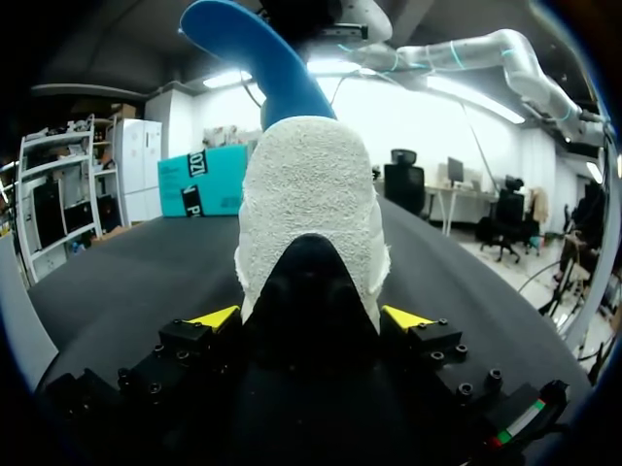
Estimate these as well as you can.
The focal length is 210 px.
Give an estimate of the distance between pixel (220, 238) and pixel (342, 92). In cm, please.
332.0 centimetres.

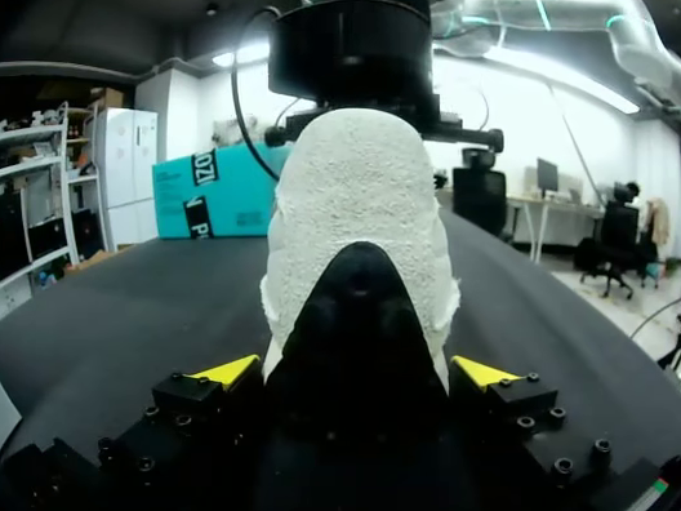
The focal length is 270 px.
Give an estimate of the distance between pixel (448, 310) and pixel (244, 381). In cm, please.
7.7 centimetres.

